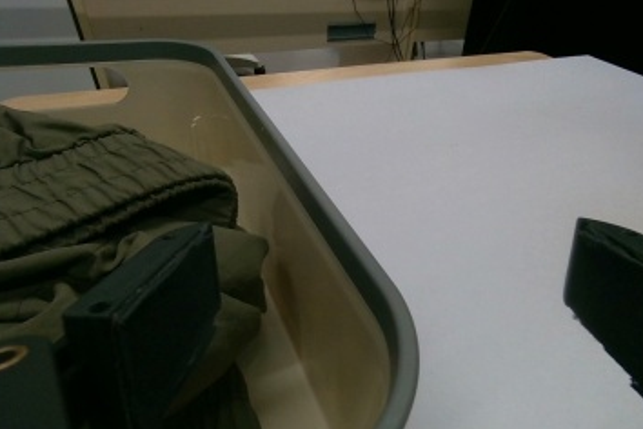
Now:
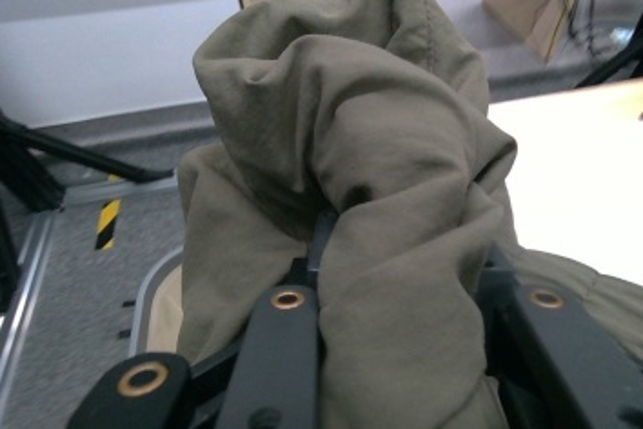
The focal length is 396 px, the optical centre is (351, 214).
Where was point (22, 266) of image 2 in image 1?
out of view
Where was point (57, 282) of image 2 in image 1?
out of view
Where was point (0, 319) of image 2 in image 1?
out of view
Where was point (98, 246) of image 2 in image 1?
out of view
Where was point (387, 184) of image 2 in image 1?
out of view
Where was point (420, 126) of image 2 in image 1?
out of view
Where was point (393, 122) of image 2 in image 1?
out of view
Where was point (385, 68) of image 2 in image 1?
out of view
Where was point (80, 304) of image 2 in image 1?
out of view
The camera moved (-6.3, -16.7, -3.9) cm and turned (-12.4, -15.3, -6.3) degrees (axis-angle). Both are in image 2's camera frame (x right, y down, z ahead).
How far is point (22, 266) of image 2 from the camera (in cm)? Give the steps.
In image 1: out of view, so can't triangulate
Estimated depth ≈ 111.3 cm
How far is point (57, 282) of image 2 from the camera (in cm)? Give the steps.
In image 1: out of view, so can't triangulate
Estimated depth ≈ 107.9 cm
